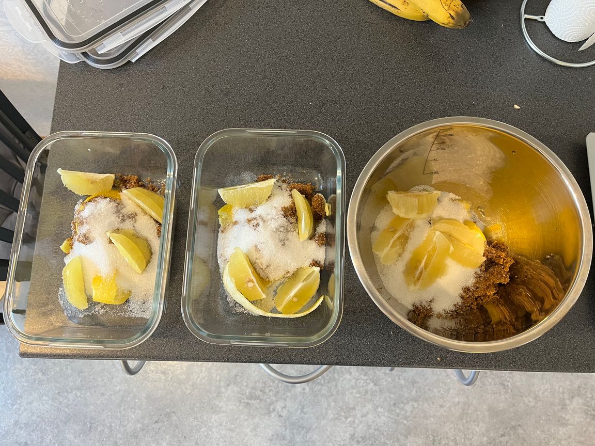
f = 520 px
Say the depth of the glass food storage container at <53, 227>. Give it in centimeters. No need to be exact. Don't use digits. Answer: fifty-four centimetres
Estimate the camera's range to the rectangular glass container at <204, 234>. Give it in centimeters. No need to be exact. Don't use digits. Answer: fifty-two centimetres
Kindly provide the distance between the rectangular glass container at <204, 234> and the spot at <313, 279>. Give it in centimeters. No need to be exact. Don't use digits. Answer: twelve centimetres
